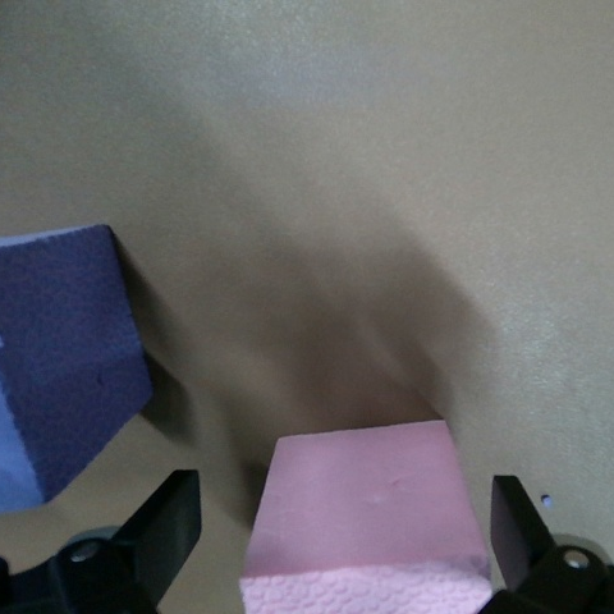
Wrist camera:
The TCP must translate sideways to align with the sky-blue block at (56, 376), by 7 cm left.
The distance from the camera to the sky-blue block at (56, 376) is 12 cm.
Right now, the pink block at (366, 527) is 4 cm from the gripper tips.
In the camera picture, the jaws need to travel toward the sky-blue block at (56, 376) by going up.
